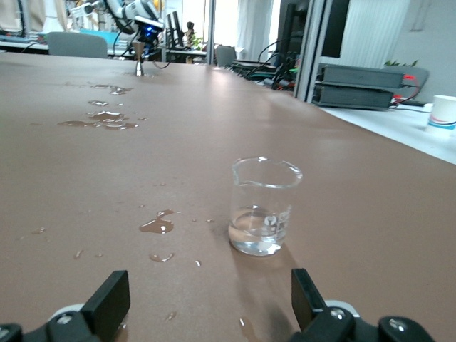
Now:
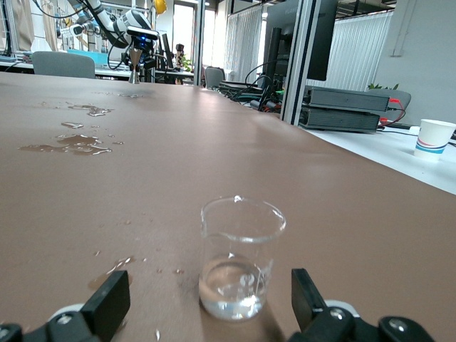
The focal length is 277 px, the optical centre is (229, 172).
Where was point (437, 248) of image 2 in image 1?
[435, 209]
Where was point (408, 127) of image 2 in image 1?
[423, 105]
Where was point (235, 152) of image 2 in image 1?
[251, 127]
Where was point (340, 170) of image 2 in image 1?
[351, 144]
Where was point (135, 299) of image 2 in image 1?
[176, 240]
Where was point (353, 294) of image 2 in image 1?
[357, 241]
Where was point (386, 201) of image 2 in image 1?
[393, 171]
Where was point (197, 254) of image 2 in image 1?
[224, 209]
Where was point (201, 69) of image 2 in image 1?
[213, 49]
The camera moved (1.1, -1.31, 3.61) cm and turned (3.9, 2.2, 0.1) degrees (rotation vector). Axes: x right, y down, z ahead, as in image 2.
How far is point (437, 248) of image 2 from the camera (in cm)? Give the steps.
Same point in image 1: (435, 209)
Lens distortion: small
Corrected for the turn = (435, 209) rotated by (-3.9, -2.2, -0.1) degrees = (421, 227)
Parallax in y = 227 - 248 = -21 px
Pixels from centre = 227 - 172 = 55 px
Depth = (focal length * move down - pixels from centre * move ahead) / parallax = (277 * (-1.31) - 55 * 3.61) / (-21) = (-362.87 - 198.55) / (-21) = -561.42 / (-21) = 26.7 cm
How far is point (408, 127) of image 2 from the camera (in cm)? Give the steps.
Same point in image 1: (423, 105)
Lens distortion: small
Corrected for the turn = (423, 105) rotated by (-3.9, -2.2, -0.1) degrees = (405, 126)
Parallax in x = 405 - 408 = -3 px, too small to triangulate
Depth by eye ~ 102.8 cm
